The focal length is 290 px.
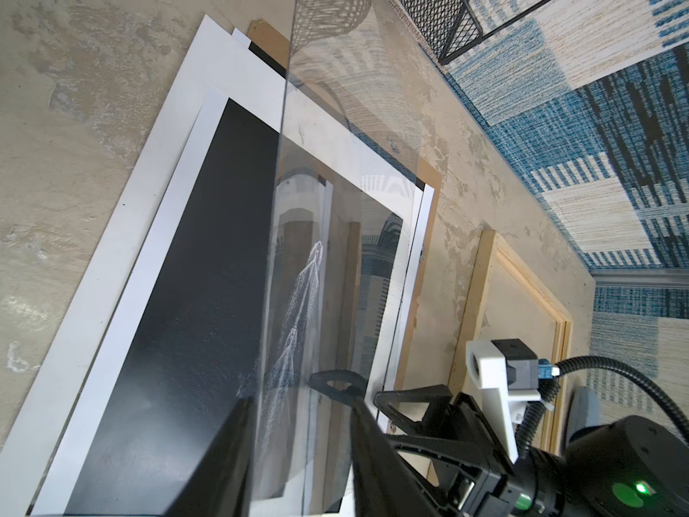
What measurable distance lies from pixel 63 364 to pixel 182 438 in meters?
0.098

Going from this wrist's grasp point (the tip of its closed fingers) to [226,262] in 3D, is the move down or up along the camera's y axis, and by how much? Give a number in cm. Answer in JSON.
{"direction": "up", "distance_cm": 4.5}

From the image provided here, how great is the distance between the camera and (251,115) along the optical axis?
253mm

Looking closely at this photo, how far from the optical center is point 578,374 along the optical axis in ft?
2.417

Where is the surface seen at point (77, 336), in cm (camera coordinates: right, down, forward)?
(-17.9, 5.0, 17.0)

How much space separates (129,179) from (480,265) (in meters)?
0.467

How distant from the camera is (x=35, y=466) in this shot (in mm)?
156

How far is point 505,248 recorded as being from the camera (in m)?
0.512

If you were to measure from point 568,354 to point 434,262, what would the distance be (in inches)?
17.39

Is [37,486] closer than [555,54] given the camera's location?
Yes

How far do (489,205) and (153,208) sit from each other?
1.638 feet

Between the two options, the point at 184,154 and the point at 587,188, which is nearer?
the point at 184,154

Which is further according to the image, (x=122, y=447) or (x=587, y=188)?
(x=587, y=188)

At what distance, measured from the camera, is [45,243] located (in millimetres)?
162

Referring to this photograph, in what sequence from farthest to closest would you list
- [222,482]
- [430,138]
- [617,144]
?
[617,144]
[430,138]
[222,482]

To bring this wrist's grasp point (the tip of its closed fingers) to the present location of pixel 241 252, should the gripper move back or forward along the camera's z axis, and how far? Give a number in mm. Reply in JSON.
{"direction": "forward", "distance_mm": 150}

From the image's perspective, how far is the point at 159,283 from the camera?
0.202 metres

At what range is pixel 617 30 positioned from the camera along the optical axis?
0.397 metres

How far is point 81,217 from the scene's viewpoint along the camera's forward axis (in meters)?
0.174

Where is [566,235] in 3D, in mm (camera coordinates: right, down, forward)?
(515, -52, 770)

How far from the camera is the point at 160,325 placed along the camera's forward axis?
0.662 ft

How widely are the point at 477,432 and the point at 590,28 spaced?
46.3cm

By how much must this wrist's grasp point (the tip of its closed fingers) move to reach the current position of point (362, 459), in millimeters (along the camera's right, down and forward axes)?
(19, -2, -21)

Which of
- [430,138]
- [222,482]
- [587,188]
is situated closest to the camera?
[222,482]

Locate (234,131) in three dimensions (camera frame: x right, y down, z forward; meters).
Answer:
(-0.099, -0.106, 0.242)

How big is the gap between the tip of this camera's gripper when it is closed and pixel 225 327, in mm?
163

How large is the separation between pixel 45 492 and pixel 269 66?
350mm
